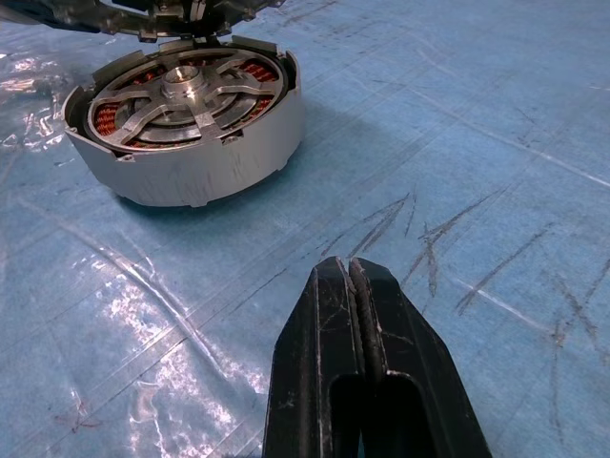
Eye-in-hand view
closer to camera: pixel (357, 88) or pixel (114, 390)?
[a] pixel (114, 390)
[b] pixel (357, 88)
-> a
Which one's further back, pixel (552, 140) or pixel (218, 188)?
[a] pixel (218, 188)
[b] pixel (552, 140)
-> b
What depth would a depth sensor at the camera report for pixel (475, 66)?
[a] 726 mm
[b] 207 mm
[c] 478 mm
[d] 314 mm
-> b
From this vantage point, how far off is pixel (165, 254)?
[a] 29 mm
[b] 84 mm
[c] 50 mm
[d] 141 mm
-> d
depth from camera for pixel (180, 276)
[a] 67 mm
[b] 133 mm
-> b
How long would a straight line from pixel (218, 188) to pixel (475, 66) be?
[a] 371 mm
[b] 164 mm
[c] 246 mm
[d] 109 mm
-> b
